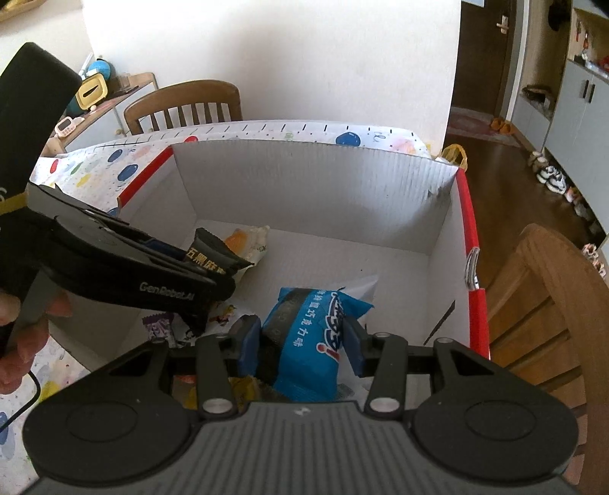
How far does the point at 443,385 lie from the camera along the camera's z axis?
60 millimetres

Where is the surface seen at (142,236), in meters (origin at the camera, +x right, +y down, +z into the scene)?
(-0.115, -0.013, 0.184)

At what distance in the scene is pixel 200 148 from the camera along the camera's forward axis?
253mm

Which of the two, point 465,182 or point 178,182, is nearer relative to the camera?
point 465,182

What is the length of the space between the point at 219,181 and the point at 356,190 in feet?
0.454

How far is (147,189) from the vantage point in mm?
238

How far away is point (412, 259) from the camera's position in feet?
0.865

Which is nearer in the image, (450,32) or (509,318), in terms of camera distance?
(450,32)

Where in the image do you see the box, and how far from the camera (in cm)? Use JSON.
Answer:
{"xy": [316, 190], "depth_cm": 25.3}

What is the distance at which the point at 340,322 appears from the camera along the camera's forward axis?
14.1 cm

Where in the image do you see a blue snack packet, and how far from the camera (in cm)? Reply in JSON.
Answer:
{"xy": [308, 342], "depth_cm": 13.0}

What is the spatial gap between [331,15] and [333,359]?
3.628ft

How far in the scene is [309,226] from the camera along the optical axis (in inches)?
11.36

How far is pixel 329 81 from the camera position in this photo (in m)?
0.970

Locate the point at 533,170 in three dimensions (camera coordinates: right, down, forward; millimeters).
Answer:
(1743, -626, 1531)

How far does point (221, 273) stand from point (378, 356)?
0.137 m

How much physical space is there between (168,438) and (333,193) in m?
0.233

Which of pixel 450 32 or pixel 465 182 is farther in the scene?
pixel 450 32

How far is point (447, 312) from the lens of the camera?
163 millimetres

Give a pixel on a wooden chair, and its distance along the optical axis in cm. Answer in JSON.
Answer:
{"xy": [187, 102], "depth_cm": 75.5}
